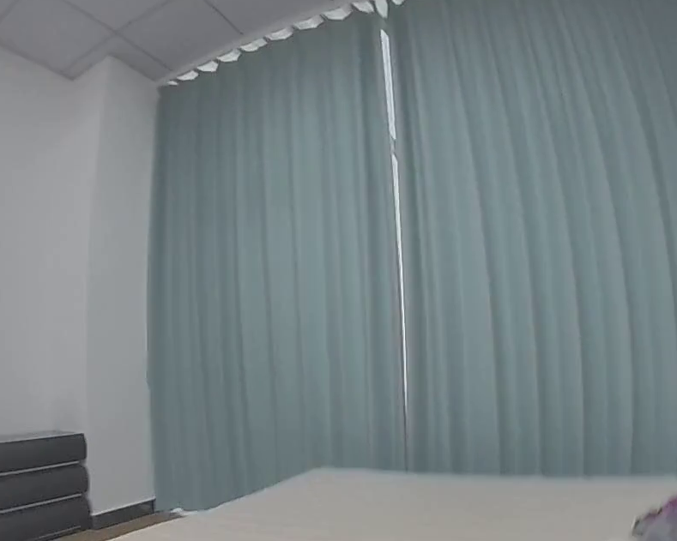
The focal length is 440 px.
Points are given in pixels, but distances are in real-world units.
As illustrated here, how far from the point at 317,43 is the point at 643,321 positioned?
7.407 feet

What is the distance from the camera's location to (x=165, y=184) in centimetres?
288.5

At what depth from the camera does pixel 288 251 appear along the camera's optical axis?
2361mm

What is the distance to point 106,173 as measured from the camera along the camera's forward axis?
2.61 m

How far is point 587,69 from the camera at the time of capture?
192.7cm

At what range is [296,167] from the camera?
245.9cm

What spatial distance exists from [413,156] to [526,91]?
622 mm

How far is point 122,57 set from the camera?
2.79 meters

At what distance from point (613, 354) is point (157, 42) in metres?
3.08

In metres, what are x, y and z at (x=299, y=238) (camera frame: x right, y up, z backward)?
(-0.202, 0.167, -2.353)

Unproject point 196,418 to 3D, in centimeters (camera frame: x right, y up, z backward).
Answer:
(-82.4, -82.2, -239.5)

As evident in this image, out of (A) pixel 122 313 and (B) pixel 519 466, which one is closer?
(B) pixel 519 466

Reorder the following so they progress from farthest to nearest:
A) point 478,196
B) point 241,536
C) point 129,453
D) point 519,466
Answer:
point 129,453, point 478,196, point 519,466, point 241,536

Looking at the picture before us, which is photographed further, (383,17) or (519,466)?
(383,17)

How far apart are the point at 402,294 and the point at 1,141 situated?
248.8 centimetres

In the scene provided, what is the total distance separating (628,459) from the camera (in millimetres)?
1500

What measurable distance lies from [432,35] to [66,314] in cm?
251.0

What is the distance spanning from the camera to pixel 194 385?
2.45 metres

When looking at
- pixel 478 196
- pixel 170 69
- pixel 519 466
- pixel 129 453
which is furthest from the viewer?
pixel 170 69

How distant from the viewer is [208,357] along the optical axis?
2443mm

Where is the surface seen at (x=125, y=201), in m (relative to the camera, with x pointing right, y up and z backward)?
(-1.315, 0.472, -2.702)

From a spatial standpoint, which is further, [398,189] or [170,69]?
[170,69]

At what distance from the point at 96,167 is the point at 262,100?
104.9 centimetres
